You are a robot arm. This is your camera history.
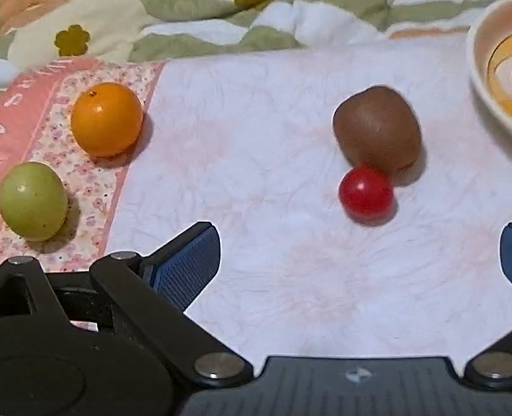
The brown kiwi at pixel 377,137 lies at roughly 281 mm from the camera.
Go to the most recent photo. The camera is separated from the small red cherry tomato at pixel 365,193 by 274 mm.
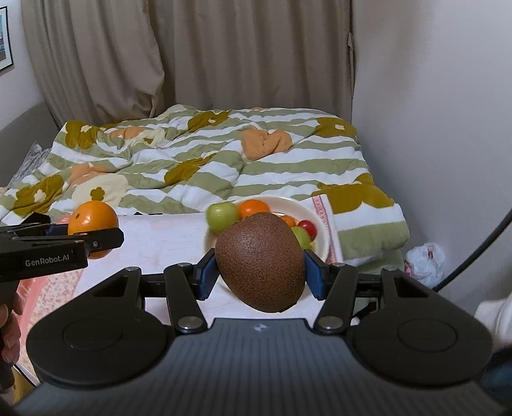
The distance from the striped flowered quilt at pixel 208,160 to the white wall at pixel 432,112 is 830 mm.
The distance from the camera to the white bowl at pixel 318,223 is 388 mm.
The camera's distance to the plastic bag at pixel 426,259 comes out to 609 mm.
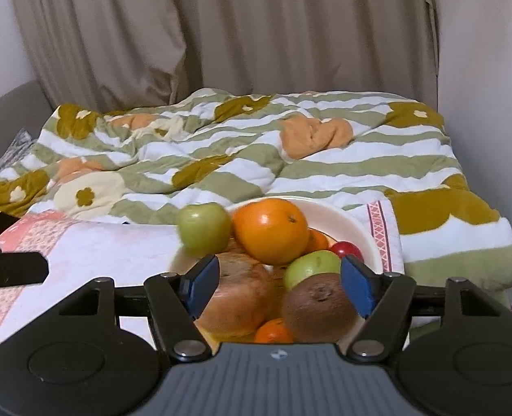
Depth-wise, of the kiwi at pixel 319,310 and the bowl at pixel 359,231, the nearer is the kiwi.
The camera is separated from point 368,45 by 1149 mm.
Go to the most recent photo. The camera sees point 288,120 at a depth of 898 mm.
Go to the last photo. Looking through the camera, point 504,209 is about 629 mm away.
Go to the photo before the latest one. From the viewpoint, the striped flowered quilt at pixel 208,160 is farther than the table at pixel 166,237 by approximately 487 mm.
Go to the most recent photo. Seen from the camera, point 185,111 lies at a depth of 1239 mm.
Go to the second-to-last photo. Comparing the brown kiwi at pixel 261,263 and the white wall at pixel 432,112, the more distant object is the white wall.
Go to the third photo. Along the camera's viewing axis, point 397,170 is 675 mm out.
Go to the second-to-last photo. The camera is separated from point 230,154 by 878 mm.
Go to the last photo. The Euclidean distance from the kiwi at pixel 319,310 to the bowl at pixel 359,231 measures 124 mm.
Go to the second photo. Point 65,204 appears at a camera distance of 763 mm.
